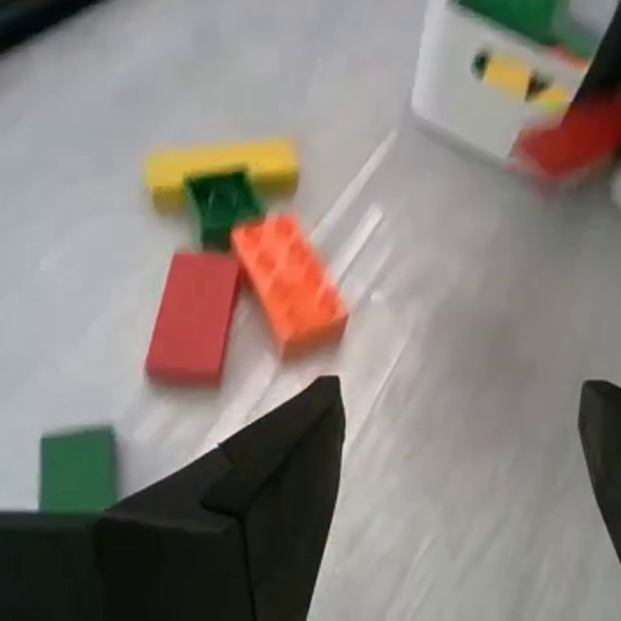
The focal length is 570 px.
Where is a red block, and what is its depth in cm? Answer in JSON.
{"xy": [202, 285], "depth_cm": 25.6}
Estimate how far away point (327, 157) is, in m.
0.34
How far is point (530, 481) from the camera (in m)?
0.26
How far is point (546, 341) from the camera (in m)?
0.30
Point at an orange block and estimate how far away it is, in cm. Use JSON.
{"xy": [307, 313], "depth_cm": 25.5}
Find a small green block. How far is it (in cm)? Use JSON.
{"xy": [225, 202], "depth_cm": 28.0}
